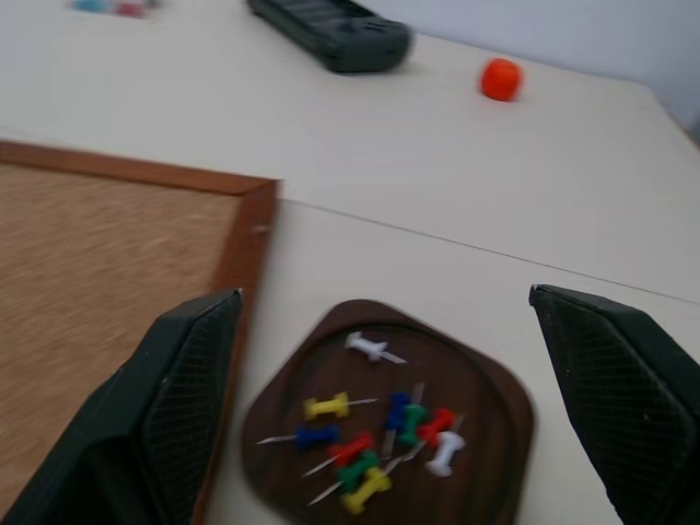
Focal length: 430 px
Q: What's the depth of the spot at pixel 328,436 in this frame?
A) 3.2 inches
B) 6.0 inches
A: B) 6.0 inches
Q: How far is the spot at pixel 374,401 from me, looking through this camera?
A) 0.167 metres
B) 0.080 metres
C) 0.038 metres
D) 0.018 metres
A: A) 0.167 metres
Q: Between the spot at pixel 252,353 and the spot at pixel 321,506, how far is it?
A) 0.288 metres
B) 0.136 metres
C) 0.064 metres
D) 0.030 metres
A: C) 0.064 metres
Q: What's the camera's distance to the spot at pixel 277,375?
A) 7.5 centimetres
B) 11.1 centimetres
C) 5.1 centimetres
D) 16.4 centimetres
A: D) 16.4 centimetres
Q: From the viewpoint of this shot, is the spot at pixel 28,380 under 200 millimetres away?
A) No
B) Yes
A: B) Yes
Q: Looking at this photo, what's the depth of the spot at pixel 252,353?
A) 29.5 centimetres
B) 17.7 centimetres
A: B) 17.7 centimetres
